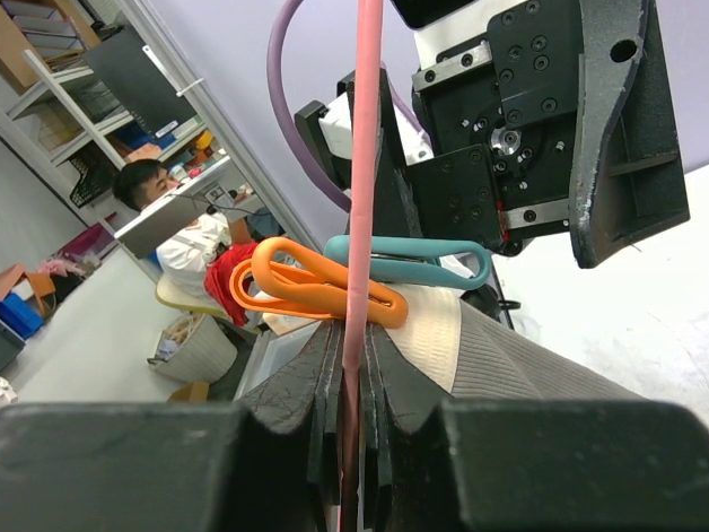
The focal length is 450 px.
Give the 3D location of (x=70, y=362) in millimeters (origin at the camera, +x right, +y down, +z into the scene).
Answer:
(-1387, 469, 2146)

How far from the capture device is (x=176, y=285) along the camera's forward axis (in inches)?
64.74

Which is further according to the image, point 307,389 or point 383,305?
point 383,305

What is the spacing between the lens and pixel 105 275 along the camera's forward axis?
8.389 feet

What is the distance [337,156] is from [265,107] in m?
0.339

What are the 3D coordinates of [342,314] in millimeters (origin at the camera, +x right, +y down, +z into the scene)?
(-4, 15, 138)

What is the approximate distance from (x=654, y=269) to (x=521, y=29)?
567mm

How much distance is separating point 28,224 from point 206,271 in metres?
1.675

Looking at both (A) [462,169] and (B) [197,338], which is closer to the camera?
(A) [462,169]

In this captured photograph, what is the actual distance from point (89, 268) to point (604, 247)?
294.5 cm

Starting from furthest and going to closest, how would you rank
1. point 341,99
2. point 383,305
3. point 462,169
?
1. point 341,99
2. point 462,169
3. point 383,305

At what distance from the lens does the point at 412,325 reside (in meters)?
0.158

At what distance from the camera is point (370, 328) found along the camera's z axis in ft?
0.418

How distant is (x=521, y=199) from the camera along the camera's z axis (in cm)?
21.6

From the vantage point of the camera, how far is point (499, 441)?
3.1 cm

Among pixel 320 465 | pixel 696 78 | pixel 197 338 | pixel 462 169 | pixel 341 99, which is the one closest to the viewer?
pixel 320 465

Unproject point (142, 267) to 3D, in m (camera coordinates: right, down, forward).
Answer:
(-1.339, 0.007, 2.795)

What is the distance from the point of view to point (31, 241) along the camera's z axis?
2457 mm

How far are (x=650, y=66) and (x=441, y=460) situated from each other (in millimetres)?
177

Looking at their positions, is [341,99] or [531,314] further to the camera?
[531,314]

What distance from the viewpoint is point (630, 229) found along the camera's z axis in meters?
0.145

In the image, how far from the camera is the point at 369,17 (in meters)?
0.093

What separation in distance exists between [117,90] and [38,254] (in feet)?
6.465
